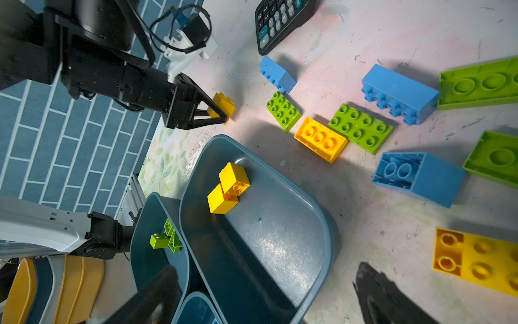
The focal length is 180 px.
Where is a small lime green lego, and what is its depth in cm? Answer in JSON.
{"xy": [285, 112], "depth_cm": 27.8}
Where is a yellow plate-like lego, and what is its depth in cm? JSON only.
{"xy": [457, 261], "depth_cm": 13.8}
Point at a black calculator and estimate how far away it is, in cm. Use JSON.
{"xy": [279, 15], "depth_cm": 31.3}
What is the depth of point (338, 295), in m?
0.195
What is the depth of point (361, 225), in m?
0.195
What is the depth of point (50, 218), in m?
0.340
